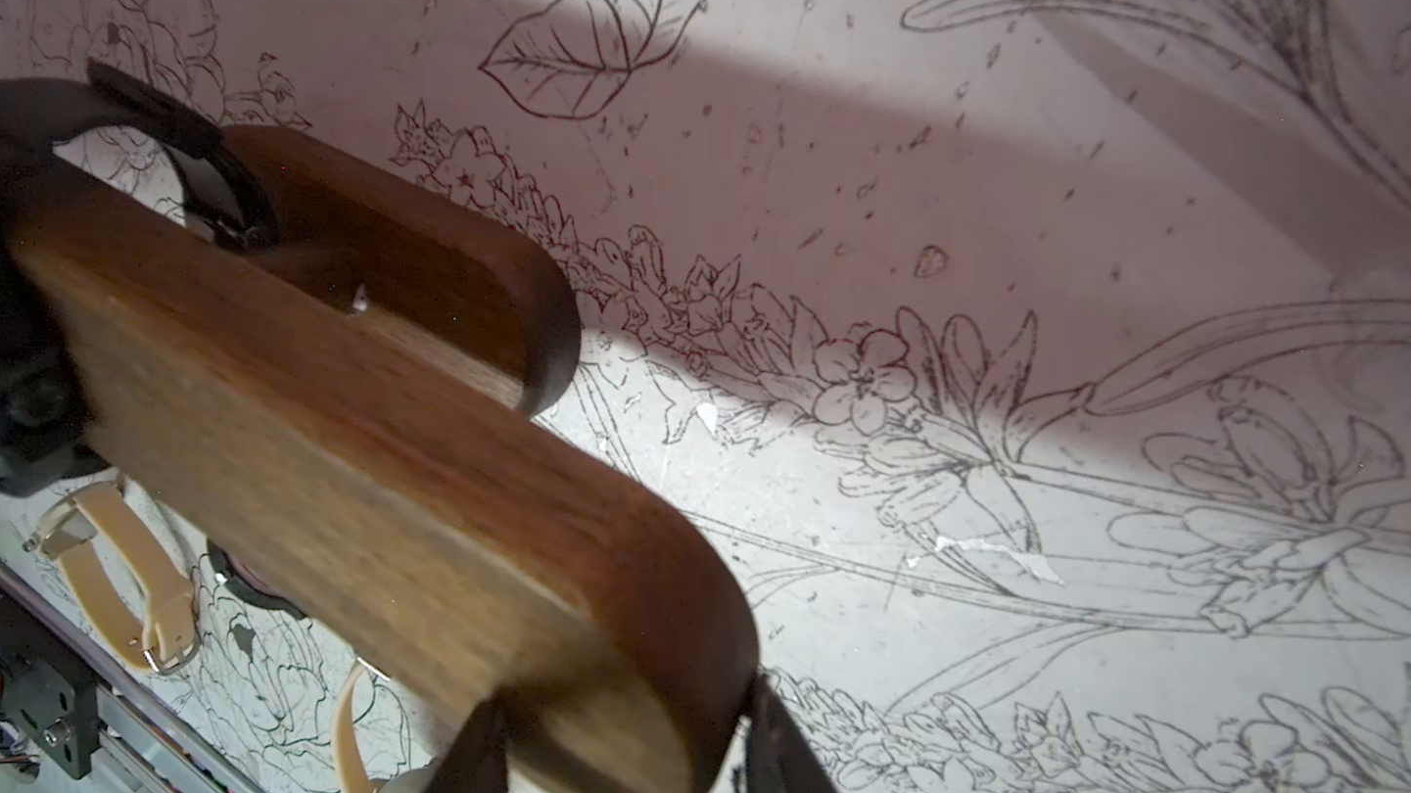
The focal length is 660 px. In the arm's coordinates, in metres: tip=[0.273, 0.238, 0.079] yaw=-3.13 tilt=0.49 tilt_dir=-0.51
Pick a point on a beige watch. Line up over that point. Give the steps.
Beige watch: pixel (155, 642)
Spot straight below the gripper: (629, 736)
Offset right in the picture ≈ -0.244 m
Offset up in the picture ≈ -0.098 m (measured in the arm's xy plane; from this camera angle, the point appears above the landing spot)
Picture right, in the arm's axes = (cos(yaw), sin(yaw)) = (cos(-3.13), sin(-3.13)) = (-1.000, -0.012)
Picture up, in the arm's axes = (-sin(yaw), cos(yaw)) = (0.012, -1.000)
Move = offset right × picture right + offset up × picture up = -0.244 × (-1.000, -0.012) + (-0.098) × (0.012, -1.000) = (0.243, 0.101) m
New position = tip + move = (0.273, 0.238) + (0.243, 0.101) = (0.516, 0.339) m
Distance to move = √(0.243² + 0.101²) = 0.263 m
Lined up before the move (within 0.02 m)? 0.263 ≥ 0.02, so no
